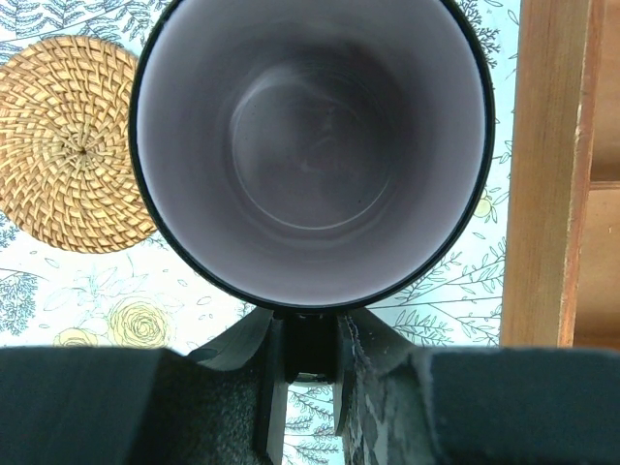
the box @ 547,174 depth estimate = 15.5 cm
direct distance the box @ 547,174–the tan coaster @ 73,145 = 22.0 cm
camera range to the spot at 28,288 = 20.6 cm
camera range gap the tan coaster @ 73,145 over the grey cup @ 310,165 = 6.2 cm
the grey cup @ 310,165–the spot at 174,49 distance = 5.2 cm
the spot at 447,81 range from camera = 9.2 cm
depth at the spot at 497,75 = 18.0 cm
